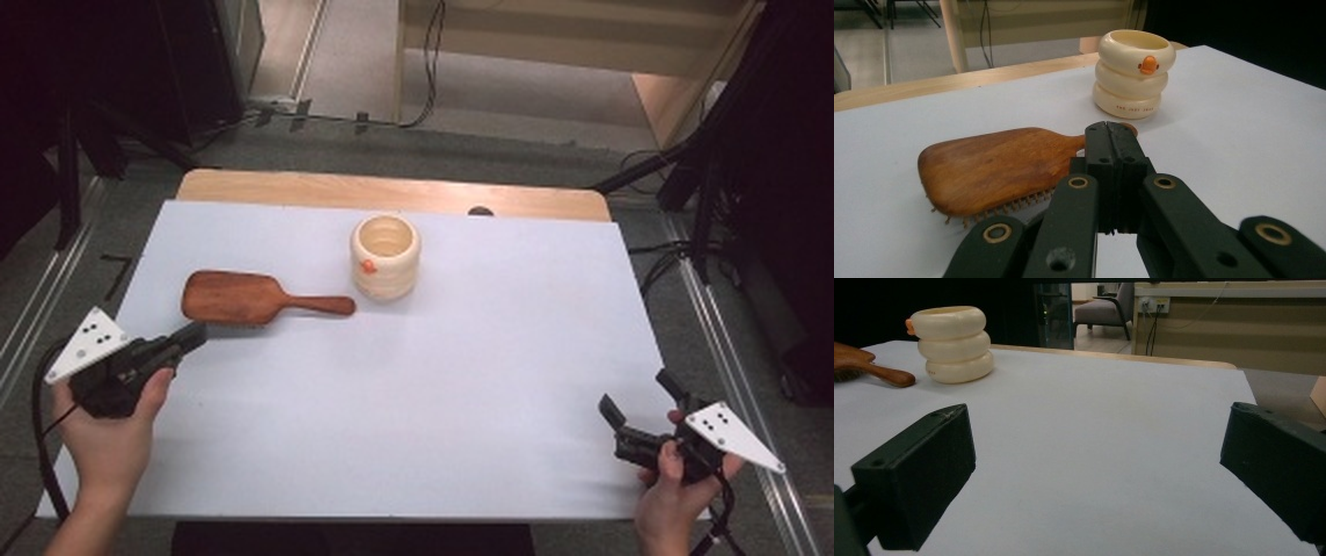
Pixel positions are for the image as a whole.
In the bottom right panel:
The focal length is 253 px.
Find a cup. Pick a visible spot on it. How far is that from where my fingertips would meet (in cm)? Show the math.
Where the fingertips would meet: pixel (1099, 431), depth ≈ 11.2 cm
Cup: pixel (952, 343), depth ≈ 35.0 cm
Ahead = object depth − fingertip depth = 35.0 − 11.2 = 23.8 cm
Right of the fingertips ≈ -18.5 cm
Down from the fingertips ≈ -10.9 cm
Straight-line distance = √(ahead² + right² + down²) = √(23.8² + (-18.5)² + (-10.9)²) = 32.1 cm
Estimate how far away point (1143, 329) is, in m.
1.509
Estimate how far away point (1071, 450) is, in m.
0.226
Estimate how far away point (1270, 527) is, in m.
0.151
